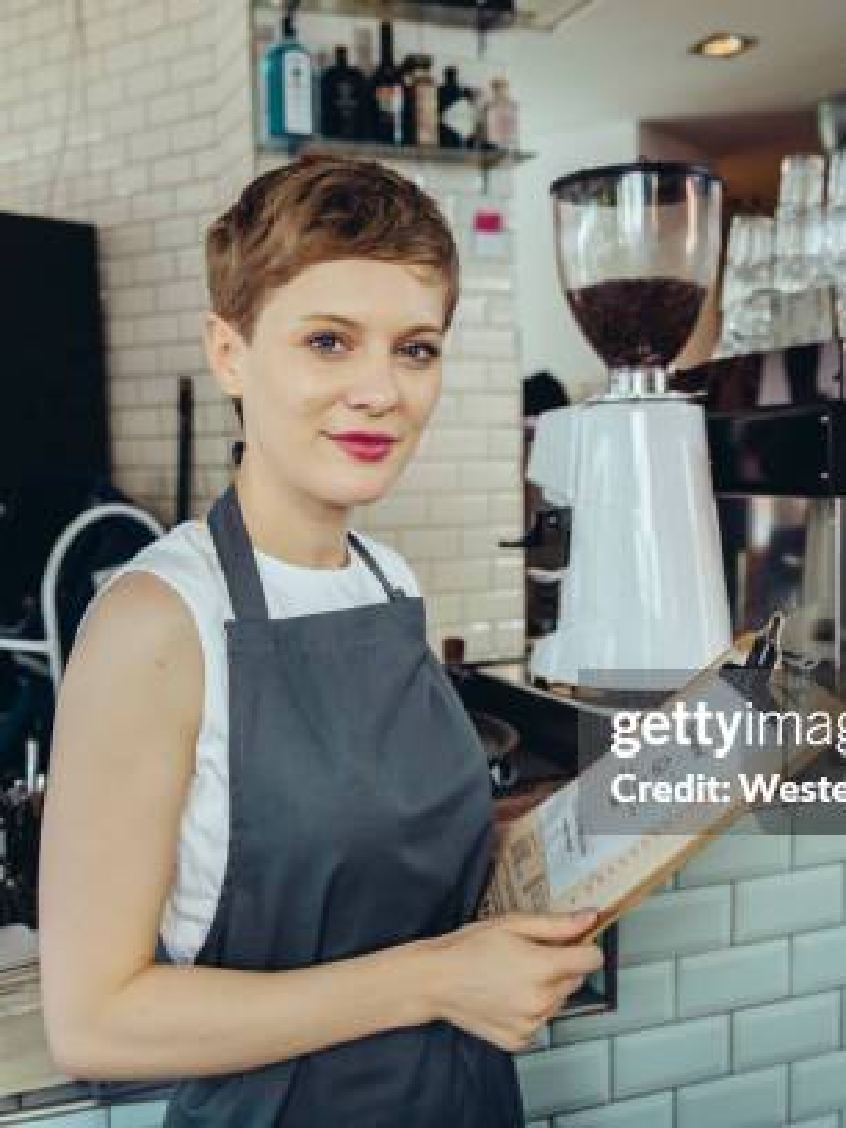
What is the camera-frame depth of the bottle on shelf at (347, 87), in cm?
351.2
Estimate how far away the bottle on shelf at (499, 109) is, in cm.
367.2
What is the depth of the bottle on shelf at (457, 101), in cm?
363.3
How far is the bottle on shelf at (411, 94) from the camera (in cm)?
357.8
